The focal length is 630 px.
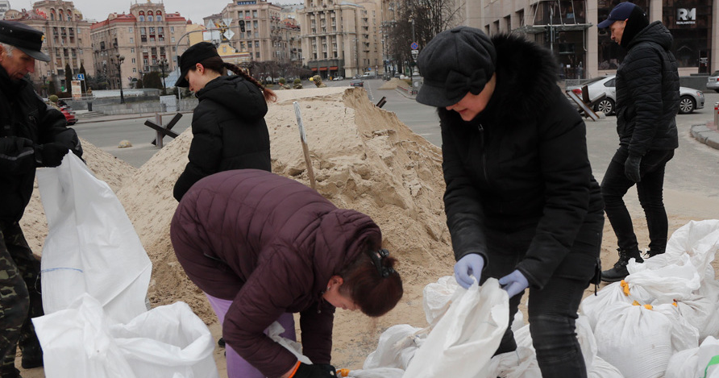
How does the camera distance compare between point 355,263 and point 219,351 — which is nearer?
point 355,263

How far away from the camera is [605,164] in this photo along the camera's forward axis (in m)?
9.51

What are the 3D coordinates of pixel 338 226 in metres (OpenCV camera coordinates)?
(-0.06, 0.11, 1.85)

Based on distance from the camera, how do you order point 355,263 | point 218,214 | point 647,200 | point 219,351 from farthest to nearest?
point 647,200 > point 219,351 > point 218,214 > point 355,263

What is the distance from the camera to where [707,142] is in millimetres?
11447

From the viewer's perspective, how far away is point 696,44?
122 ft

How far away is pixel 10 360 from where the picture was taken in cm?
287

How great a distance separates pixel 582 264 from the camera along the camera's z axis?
206cm

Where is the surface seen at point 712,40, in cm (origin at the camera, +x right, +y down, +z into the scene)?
(2077, -871, 3691)

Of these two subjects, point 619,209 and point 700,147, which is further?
point 700,147

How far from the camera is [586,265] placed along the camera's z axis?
2067mm

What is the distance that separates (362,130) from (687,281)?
3425 mm

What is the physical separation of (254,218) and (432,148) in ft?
16.2

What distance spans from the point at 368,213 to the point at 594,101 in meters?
15.5

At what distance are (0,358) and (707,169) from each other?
29.0ft

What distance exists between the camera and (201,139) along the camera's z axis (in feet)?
10.5

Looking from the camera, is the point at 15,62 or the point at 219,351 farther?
the point at 219,351

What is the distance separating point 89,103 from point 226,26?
11283mm

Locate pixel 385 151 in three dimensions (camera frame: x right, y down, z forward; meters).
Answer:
(0.23, -0.33, 5.61)

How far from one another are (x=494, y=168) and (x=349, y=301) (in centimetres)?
63

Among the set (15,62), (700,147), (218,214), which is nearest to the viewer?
(218,214)

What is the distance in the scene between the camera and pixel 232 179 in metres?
2.24

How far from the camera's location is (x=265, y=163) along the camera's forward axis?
11.3 feet
